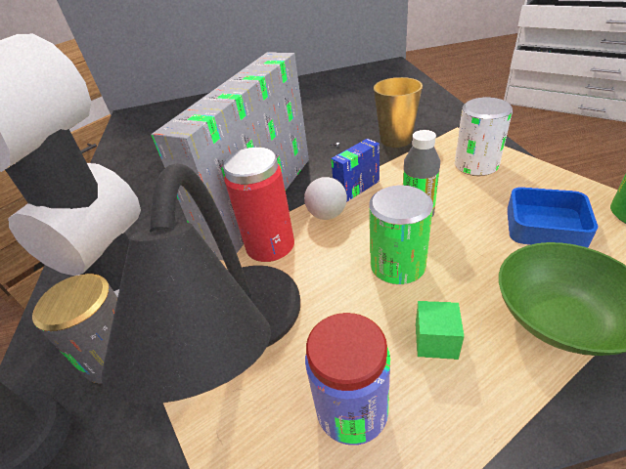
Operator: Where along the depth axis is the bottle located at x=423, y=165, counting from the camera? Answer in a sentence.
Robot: The estimated depth of the bottle located at x=423, y=165 from the camera is 0.537 m.
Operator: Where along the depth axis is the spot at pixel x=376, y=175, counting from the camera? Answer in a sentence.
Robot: The estimated depth of the spot at pixel x=376, y=175 from the camera is 0.673 m.
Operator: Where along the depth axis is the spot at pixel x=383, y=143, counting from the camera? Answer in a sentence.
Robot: The estimated depth of the spot at pixel x=383, y=143 from the camera is 0.783 m.
